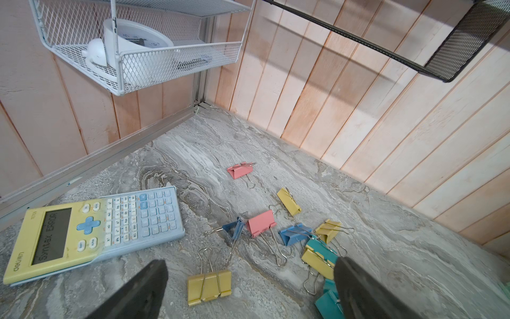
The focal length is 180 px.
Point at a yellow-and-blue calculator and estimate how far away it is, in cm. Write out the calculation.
Pixel: (96, 229)
Opposite edges: (79, 201), (96, 261)
Apparent size = sqrt((96 - 79)**2 + (261 - 201)**2) = 62 px
Actual size ~ 7.6 cm
Depth = focal length * actual size / apparent size = 180 * 7.6 / 62 = 22.1 cm
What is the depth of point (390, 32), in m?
0.369
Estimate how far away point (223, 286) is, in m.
0.213
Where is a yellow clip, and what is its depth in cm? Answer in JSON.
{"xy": [208, 285], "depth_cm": 20.6}
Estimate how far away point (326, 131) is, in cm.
50.0
